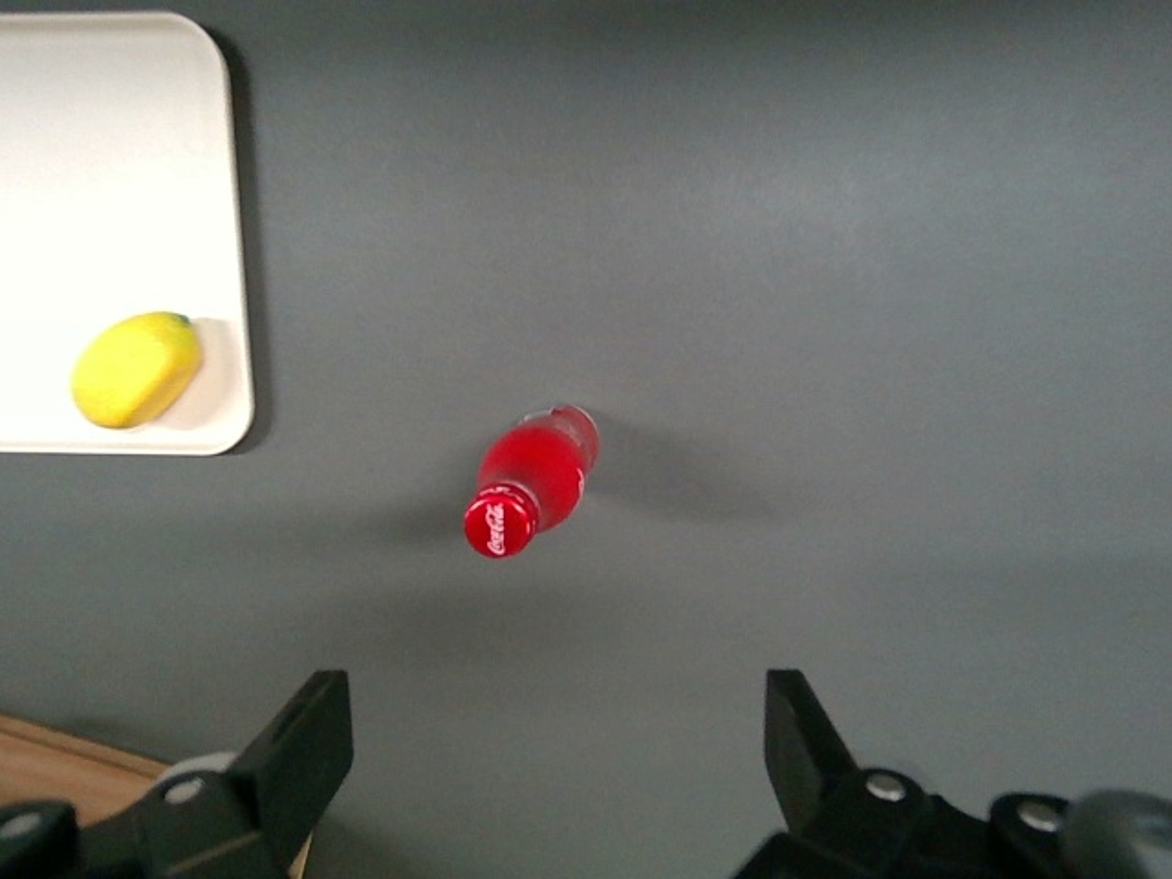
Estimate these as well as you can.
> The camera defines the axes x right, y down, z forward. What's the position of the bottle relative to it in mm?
(-27, 17, 302)
